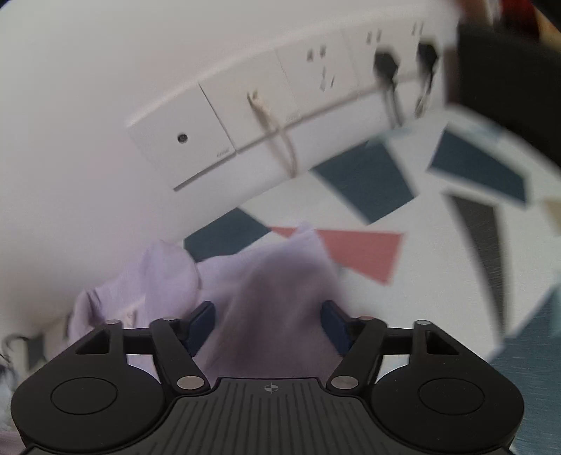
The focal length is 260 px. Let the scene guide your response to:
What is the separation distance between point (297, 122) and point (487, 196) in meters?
0.22

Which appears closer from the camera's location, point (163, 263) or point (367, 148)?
point (163, 263)

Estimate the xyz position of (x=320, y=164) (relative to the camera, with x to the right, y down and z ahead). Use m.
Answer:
(0.062, -0.096, 0.305)

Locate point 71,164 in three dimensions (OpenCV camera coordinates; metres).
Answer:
(-0.210, -0.083, 0.209)

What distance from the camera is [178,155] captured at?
9.91 inches

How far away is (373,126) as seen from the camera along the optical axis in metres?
0.30

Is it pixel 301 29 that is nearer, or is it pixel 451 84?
pixel 301 29

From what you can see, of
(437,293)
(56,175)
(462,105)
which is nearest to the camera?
(437,293)

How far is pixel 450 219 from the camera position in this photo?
194 mm

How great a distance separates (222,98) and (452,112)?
328 millimetres

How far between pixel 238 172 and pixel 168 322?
0.23m

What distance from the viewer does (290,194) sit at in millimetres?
291

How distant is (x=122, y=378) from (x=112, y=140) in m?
0.24

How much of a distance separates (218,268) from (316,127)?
19.3 centimetres

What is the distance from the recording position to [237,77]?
0.22 m

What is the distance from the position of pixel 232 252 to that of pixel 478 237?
23.7cm

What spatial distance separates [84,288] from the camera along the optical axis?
30.6cm

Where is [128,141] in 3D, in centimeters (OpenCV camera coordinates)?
(-14.2, -10.3, 22.2)

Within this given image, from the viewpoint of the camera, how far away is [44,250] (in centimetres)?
24.9

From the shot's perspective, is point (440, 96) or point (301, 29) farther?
point (440, 96)

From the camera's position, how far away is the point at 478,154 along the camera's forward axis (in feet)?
0.73

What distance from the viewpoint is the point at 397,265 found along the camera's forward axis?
19.1cm

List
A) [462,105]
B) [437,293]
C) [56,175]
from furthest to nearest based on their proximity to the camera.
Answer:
[462,105], [56,175], [437,293]
